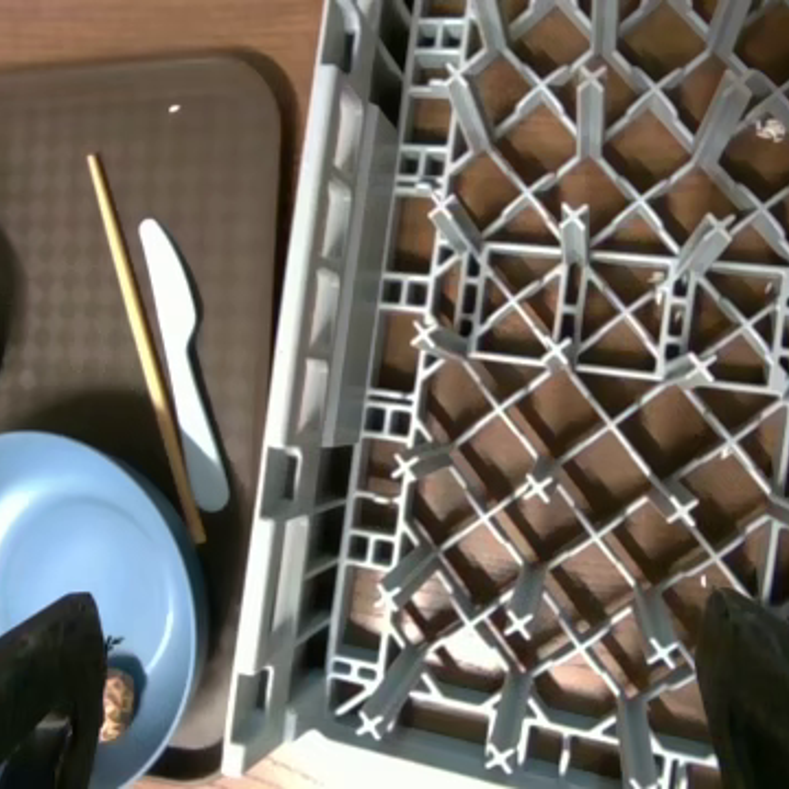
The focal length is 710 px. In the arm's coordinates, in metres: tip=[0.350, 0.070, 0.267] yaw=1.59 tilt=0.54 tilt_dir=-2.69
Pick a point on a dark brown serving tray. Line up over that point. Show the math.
Dark brown serving tray: pixel (174, 117)
Where the gripper would land: (539, 490)
Gap right in the picture: about -0.213 m
Gap up in the picture: about 0.214 m
Picture right, in the arm's axes = (cos(yaw), sin(yaw)) = (cos(1.59), sin(1.59)) = (-0.019, 1.000)
Picture up, in the arm's axes = (-sin(yaw), cos(yaw)) = (-1.000, -0.019)
Move = gap right * picture right + gap up * picture up = -0.213 * (-0.019, 1.000) + 0.214 * (-1.000, -0.019) = (-0.210, -0.217) m
Goal = tip + move = (0.350, 0.070) + (-0.210, -0.217) = (0.140, -0.147) m
Distance to move = sqrt((-0.210)^2 + (-0.217)^2) = 0.302 m
Lined up before moving (within 0.02 m)? 0.302 >= 0.02, so no
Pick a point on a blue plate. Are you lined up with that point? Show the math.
Blue plate: pixel (36, 524)
Where the gripper would land: (539, 490)
Gap right in the picture: about -0.300 m
Gap up in the picture: about -0.029 m
Picture right, in the arm's axes = (cos(yaw), sin(yaw)) = (cos(1.59), sin(1.59)) = (-0.019, 1.000)
Picture up, in the arm's axes = (-sin(yaw), cos(yaw)) = (-1.000, -0.019)
Move = gap right * picture right + gap up * picture up = -0.300 * (-0.019, 1.000) + (-0.029) * (-1.000, -0.019) = (0.035, -0.299) m
Goal = tip + move = (0.350, 0.070) + (0.035, -0.299) = (0.385, -0.229) m
Distance to move = sqrt(0.035^2 + (-0.299)^2) = 0.301 m
Lined up (within 0.02 m)? 0.301 >= 0.02, so no
